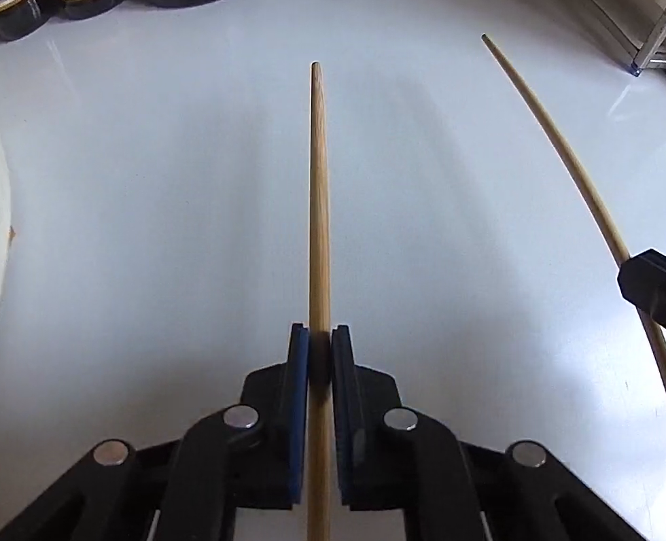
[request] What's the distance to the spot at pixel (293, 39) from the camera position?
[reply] The spot at pixel (293, 39) sits about 233 mm away.
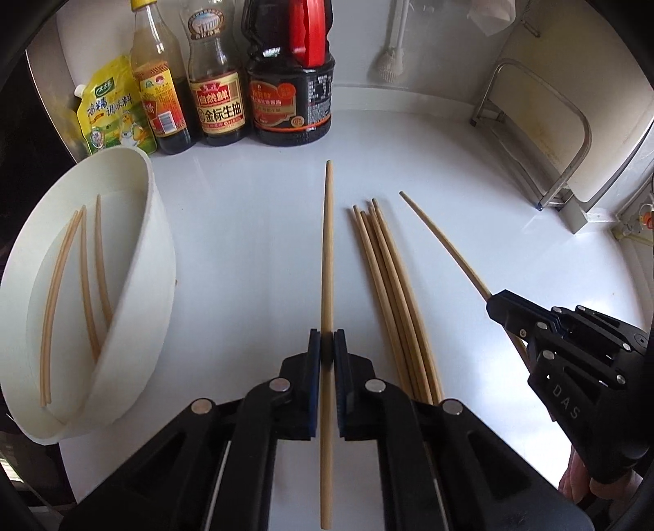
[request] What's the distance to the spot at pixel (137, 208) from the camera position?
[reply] The spot at pixel (137, 208) sits about 195 mm away.
